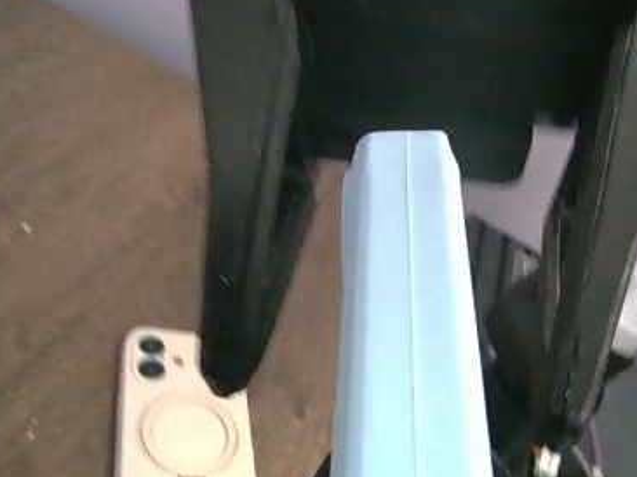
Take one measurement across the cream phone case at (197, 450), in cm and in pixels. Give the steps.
Real size ≈ 7.5 cm
Edge pixels: (115, 450), (251, 450)
Size in pixels = 251 − 115 = 136 px
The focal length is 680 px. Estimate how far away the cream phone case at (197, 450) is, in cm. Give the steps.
Depth = focal length × real size / size in pixels = 680 × 7.5 / 136 = 37.5 cm
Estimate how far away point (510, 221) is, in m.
0.778
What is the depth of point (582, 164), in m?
0.137
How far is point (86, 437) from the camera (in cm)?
37.2
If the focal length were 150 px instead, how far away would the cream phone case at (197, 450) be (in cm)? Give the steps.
Depth = focal length × real size / size in pixels = 150 × 7.5 / 136 = 8.3 cm
